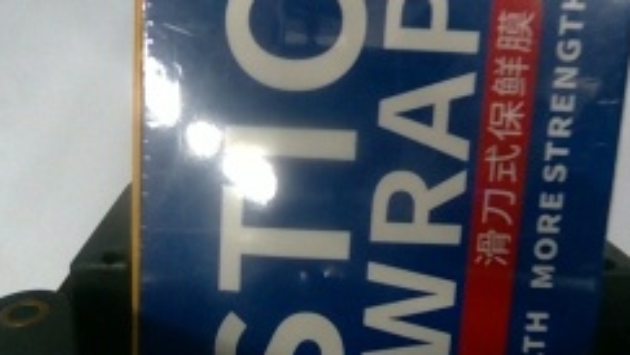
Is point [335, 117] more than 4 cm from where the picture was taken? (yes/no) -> Yes.
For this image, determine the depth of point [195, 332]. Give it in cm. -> 5.9 cm.
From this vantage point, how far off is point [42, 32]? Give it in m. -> 0.224 m.
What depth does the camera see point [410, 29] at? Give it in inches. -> 2.2 in.
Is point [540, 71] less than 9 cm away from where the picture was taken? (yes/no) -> Yes.
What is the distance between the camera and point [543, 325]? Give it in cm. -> 6.1 cm.
